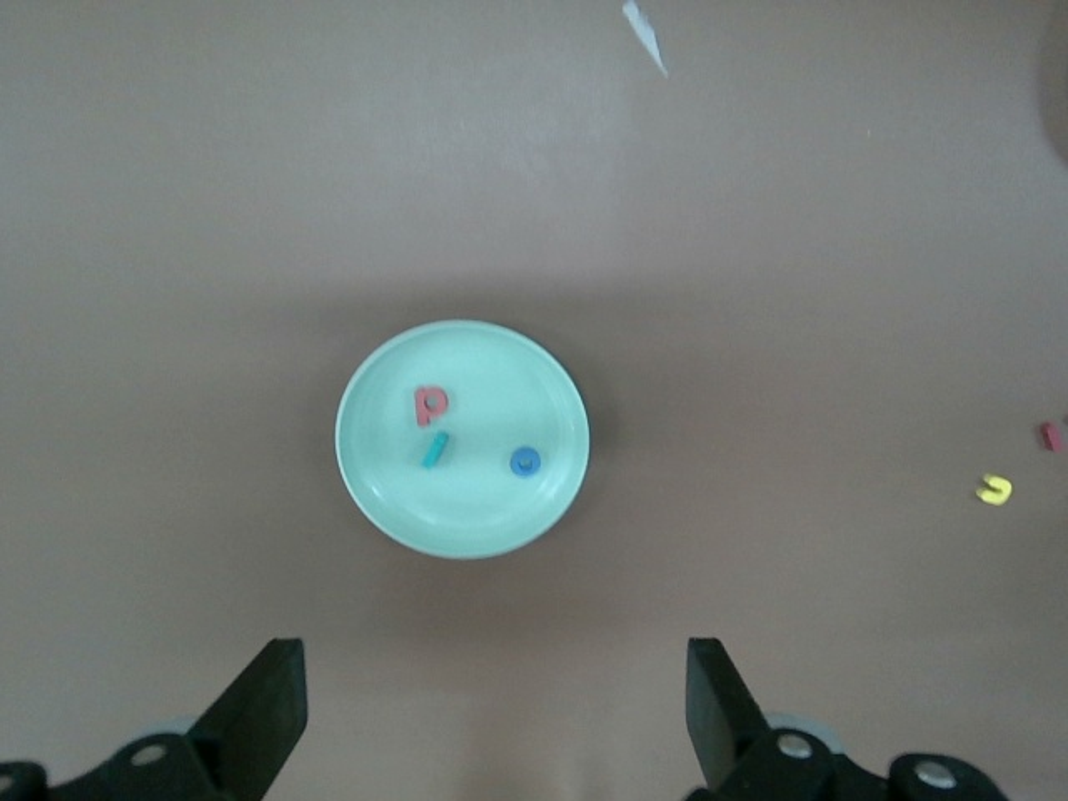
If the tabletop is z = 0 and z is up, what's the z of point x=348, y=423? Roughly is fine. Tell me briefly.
It's 0.02 m up.
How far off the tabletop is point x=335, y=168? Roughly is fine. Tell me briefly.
It's 0.00 m up.
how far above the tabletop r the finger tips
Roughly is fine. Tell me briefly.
The drop is 0.37 m.
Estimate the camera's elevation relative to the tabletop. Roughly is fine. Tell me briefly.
The camera is at 0.50 m.
